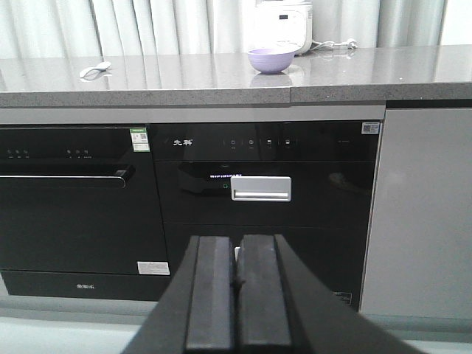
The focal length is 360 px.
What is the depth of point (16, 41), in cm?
160.7
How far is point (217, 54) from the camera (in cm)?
144.2
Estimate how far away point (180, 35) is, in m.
1.50
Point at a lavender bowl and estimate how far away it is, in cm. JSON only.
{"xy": [268, 60], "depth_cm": 98.0}
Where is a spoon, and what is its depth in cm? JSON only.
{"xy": [107, 64], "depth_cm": 121.3}
